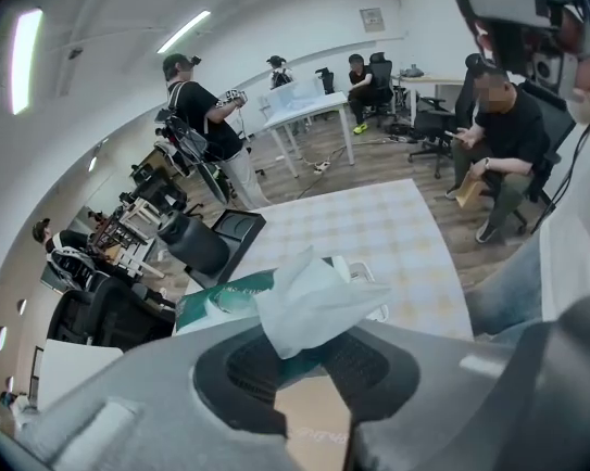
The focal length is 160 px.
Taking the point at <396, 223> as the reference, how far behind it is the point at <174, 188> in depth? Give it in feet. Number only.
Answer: 5.6
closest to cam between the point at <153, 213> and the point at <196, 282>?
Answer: point at <196, 282>
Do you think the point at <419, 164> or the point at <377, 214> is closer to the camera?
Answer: point at <377, 214>
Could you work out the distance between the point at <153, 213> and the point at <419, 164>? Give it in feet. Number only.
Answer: 12.4
